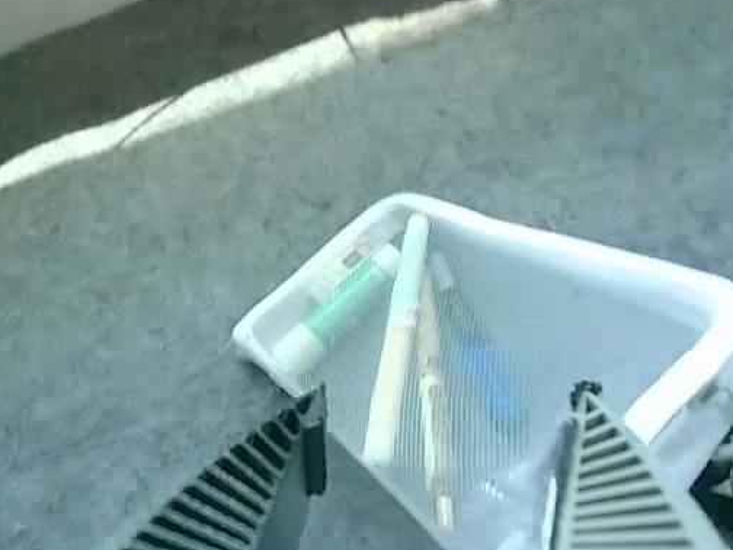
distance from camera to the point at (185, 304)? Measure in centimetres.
It's about 37 centimeters away.
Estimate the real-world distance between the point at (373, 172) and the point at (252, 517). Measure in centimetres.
Roughly 30 centimeters in a straight line.
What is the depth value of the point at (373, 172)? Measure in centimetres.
Estimated at 38 centimeters.
